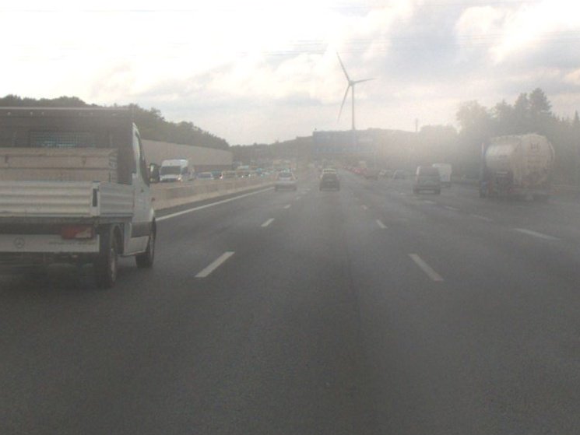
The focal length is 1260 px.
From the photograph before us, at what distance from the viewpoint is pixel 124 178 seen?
1765cm

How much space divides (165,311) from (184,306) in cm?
65

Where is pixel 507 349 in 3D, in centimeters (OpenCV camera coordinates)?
(195, 113, 1122)

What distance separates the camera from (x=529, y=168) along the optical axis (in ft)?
233

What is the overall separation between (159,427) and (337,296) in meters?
8.55

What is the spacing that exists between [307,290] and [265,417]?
29.6 feet

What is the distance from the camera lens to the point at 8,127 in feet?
53.7

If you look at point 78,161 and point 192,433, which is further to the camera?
point 78,161

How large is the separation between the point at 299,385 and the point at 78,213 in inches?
207

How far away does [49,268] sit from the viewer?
13955 mm

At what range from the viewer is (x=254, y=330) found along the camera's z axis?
1259 cm

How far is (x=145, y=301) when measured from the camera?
15344 mm

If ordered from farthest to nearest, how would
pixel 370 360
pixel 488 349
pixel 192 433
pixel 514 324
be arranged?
pixel 514 324
pixel 488 349
pixel 370 360
pixel 192 433

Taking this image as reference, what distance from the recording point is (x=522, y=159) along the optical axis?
7110cm

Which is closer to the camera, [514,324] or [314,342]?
[314,342]

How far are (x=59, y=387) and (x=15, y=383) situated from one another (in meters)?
0.35

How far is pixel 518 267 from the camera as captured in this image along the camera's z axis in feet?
70.2

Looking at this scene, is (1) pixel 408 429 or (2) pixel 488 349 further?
(2) pixel 488 349

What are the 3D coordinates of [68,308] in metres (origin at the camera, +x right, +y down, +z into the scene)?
(-2.49, 0.98, 14.41)

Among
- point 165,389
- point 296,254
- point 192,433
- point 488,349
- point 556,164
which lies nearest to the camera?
point 192,433

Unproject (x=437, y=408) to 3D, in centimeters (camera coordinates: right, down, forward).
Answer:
(99, 121, 836)

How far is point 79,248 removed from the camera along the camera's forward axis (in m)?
14.6

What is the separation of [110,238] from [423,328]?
17.5 feet
